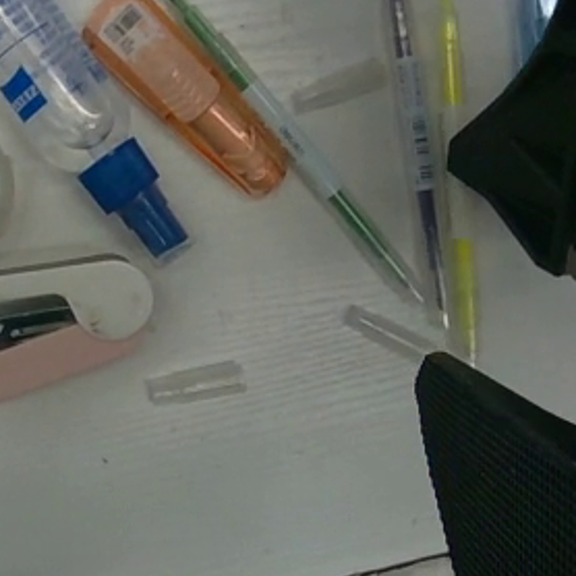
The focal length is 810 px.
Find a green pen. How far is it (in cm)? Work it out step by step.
Pixel: (309, 162)
Edges: (186, 0), (417, 304)
Apparent size = sqrt((417 - 186)^2 + (304 - 0)^2) = 382 px
Actual size ≈ 13.8 cm
Depth = focal length * actual size / apparent size = 810 * 13.8 / 382 = 29.3 cm
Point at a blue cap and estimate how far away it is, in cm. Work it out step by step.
Pixel: (121, 179)
Edges: (106, 157), (176, 252)
Apparent size = sqrt((176 - 106)^2 + (252 - 157)^2) = 118 px
Actual size ≈ 3.8 cm
Depth = focal length * actual size / apparent size = 810 * 3.8 / 118 = 26.1 cm
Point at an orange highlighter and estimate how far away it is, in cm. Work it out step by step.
Pixel: (162, 65)
Edges: (101, 5), (280, 183)
Apparent size = sqrt((280 - 101)^2 + (183 - 5)^2) = 252 px
Actual size ≈ 8.5 cm
Depth = focal length * actual size / apparent size = 810 * 8.5 / 252 = 27.3 cm
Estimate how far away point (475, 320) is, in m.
0.308
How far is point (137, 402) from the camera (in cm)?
28.7
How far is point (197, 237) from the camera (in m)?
0.287
